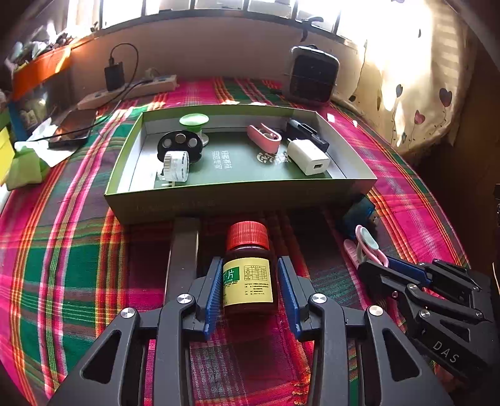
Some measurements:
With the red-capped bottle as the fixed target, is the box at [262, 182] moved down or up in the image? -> Down.
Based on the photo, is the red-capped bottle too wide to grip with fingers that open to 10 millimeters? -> Yes.
